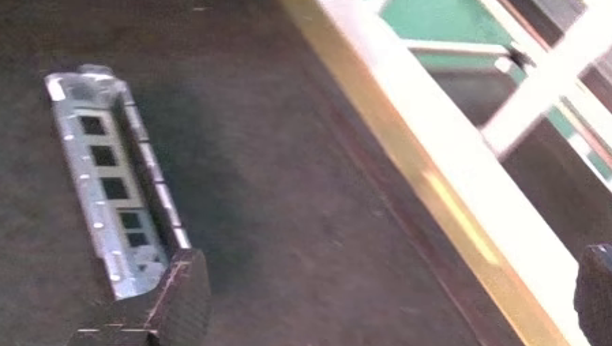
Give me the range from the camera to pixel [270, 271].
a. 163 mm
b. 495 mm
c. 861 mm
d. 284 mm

d

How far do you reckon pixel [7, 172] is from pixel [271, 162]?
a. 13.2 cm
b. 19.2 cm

a

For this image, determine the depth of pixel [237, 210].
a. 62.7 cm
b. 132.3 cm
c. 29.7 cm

c

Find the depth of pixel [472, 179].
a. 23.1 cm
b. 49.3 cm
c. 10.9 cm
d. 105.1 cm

b

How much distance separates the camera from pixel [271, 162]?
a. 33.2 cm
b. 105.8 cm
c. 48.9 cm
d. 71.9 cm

a

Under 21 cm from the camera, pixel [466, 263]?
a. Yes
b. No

b

